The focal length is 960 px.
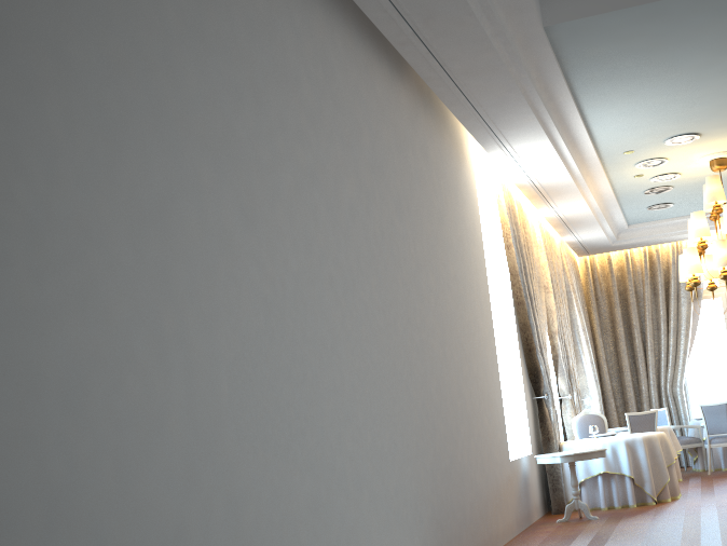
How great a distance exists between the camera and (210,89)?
4.71 metres

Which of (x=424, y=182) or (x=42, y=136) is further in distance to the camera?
(x=424, y=182)

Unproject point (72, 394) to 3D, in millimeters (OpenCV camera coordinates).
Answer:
(-989, 416, 3309)

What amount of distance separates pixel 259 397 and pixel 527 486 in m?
6.85

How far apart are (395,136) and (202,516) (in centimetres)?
440

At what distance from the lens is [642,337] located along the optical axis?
1739 cm

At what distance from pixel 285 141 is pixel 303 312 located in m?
0.98

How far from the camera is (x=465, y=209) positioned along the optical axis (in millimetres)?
9829

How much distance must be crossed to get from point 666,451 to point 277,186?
8047 mm

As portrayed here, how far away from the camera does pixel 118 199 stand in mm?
3782

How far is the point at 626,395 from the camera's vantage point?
17.1 metres

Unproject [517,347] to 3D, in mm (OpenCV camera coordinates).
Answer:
(1876, 914, 11555)

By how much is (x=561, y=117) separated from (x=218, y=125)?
596 cm

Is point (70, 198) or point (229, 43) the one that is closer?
point (70, 198)

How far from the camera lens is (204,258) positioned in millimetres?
4360

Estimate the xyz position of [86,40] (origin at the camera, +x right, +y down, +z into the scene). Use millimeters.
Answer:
(-1048, -880, 3767)

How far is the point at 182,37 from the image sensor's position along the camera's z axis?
14.8 ft

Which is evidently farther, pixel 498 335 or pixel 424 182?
pixel 498 335

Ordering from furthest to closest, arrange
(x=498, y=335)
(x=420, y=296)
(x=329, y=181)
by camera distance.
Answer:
(x=498, y=335), (x=420, y=296), (x=329, y=181)

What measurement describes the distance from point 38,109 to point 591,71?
6.52m

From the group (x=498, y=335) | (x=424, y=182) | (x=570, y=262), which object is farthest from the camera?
(x=570, y=262)

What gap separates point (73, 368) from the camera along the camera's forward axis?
131 inches

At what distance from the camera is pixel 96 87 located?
3.78 meters
